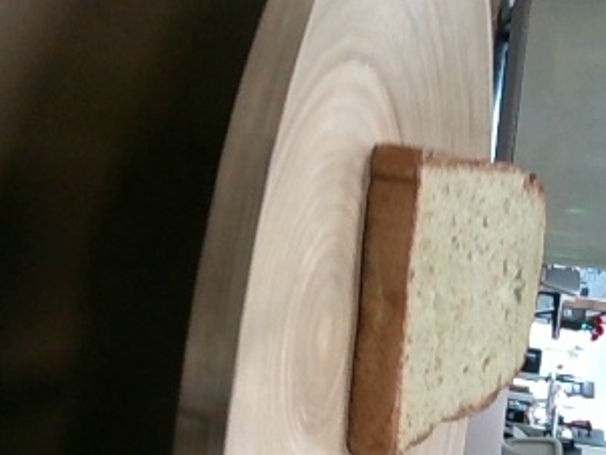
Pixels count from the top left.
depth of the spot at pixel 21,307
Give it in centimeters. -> ~13.1 cm
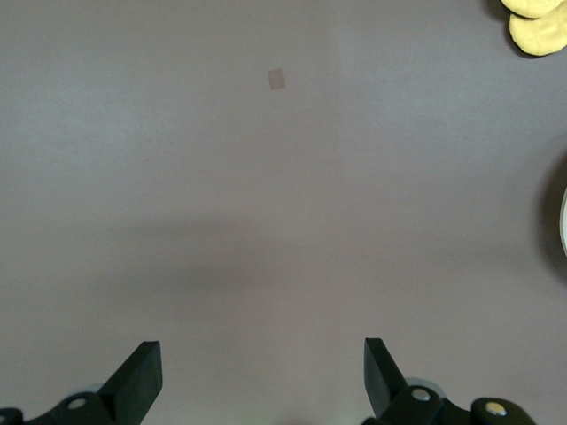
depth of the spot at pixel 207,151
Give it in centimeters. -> ~56.9 cm
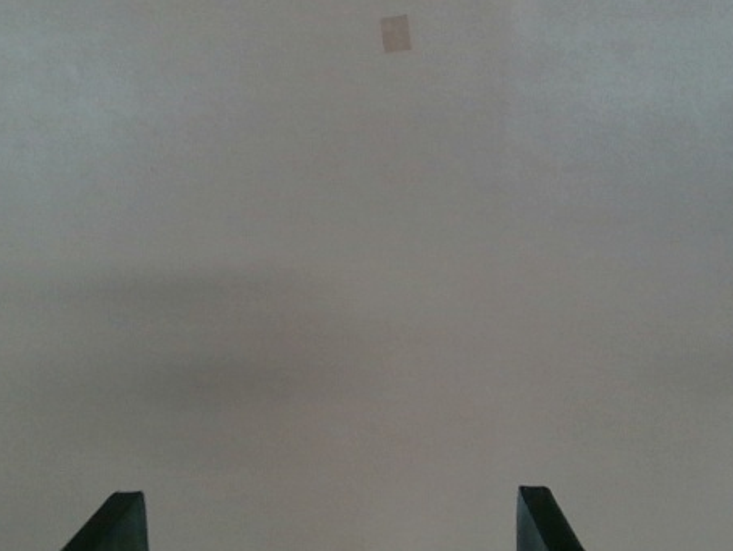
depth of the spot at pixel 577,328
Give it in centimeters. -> ~57.3 cm
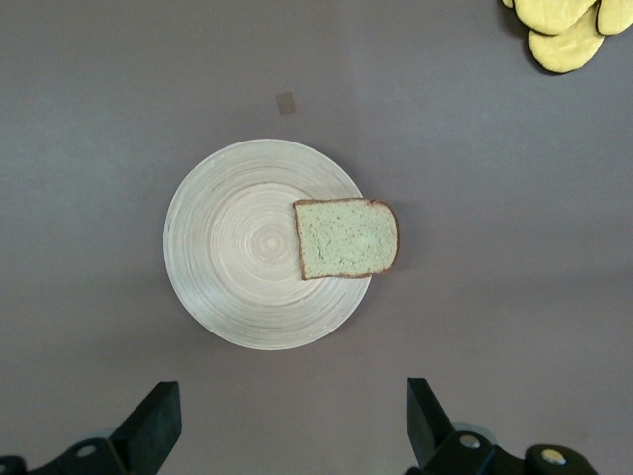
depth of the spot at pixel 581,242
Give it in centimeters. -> ~57.5 cm
